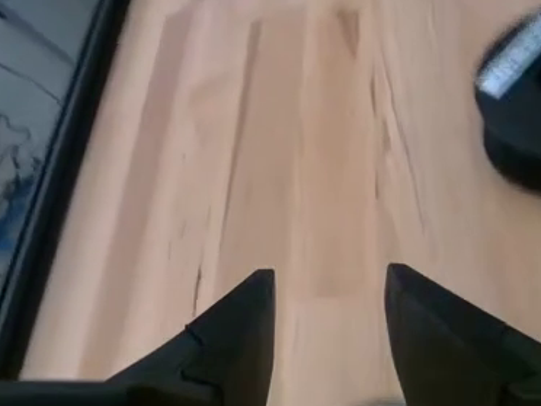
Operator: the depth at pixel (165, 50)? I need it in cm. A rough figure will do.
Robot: Pixel (165, 50) sits about 37 centimeters away.
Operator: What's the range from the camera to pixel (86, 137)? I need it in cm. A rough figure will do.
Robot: I'd estimate 37 centimeters.
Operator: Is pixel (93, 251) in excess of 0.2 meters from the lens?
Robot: Yes.
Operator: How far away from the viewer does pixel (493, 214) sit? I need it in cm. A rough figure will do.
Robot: Somewhere near 19 centimeters.
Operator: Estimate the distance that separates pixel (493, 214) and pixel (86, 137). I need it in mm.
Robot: I get 297 millimeters.
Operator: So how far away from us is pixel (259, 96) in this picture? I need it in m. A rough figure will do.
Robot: It's roughly 0.29 meters from the lens.
